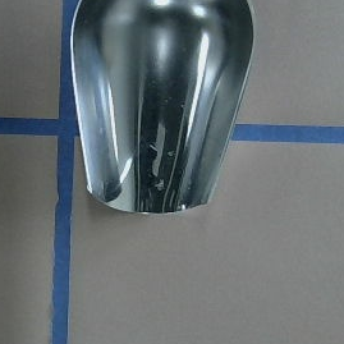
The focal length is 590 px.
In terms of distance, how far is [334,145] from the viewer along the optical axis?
1.203 ft

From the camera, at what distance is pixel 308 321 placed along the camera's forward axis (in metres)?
0.37

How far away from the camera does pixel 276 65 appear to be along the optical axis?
36.2cm

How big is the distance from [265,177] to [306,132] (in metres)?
0.04

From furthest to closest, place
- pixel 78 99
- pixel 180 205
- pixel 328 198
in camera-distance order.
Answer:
pixel 328 198
pixel 180 205
pixel 78 99

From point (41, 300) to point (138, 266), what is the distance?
61 millimetres

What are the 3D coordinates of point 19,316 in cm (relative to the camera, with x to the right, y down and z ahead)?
(-9.0, 8.6, 34.7)

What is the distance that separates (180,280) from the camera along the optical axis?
358 mm

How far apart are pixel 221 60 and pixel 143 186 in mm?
81

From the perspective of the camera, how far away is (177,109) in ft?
1.08

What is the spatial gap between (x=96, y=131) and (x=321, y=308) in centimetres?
17.0

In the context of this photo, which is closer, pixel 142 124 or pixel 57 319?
pixel 142 124

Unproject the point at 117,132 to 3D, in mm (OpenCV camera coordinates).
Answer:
(-31, -22, 328)

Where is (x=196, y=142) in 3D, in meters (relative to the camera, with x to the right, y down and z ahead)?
(0.013, -0.016, 0.332)

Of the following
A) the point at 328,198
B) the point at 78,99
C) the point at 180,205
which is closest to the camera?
the point at 78,99

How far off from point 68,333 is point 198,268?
0.284ft

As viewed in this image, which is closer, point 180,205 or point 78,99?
point 78,99

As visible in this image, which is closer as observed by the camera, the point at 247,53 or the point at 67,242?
the point at 247,53

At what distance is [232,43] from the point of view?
0.32 m

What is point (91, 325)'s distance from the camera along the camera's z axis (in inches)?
13.88

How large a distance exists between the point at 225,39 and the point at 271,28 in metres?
0.05

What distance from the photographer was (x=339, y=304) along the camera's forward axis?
370 mm

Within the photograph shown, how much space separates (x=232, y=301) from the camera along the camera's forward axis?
36.2cm
